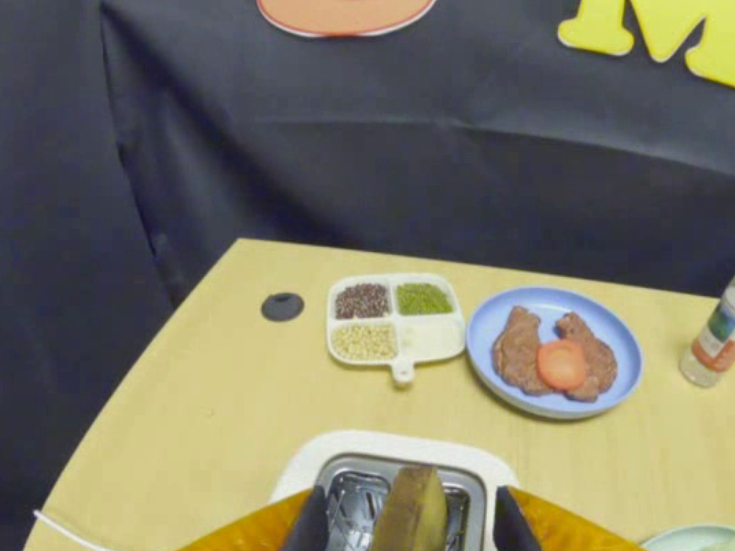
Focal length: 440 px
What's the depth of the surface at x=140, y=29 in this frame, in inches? The depth of the surface at x=140, y=29 is 21.0 in.
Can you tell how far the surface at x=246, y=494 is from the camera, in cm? The estimated depth of the surface at x=246, y=494 from the camera is 32.9 cm.
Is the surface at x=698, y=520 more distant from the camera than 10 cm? Yes
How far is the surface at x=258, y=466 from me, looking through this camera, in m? The camera sees the surface at x=258, y=466 at a depth of 0.356 m.
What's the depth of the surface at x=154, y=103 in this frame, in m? The estimated depth of the surface at x=154, y=103 from the camera is 0.635 m.
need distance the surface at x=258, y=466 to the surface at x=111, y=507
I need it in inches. Taking depth into account, the surface at x=258, y=466 and the surface at x=111, y=507 are 6.3 in apart.
